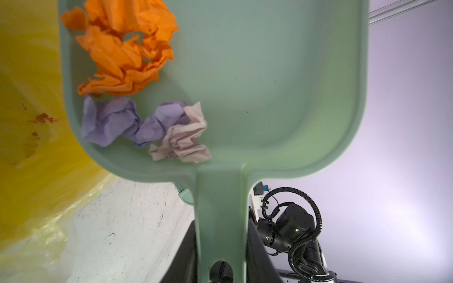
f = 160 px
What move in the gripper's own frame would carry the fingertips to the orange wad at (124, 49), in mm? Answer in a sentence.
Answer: Shift 45 millimeters left, 90 millimeters up and 24 millimeters forward.
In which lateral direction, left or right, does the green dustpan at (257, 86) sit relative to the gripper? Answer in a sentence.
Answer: Pretty sure it's right.
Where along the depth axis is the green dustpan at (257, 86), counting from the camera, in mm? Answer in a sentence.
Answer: The depth is 94 millimeters.
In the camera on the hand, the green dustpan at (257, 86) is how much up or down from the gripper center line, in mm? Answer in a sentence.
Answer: Nudge it 72 millimeters up.
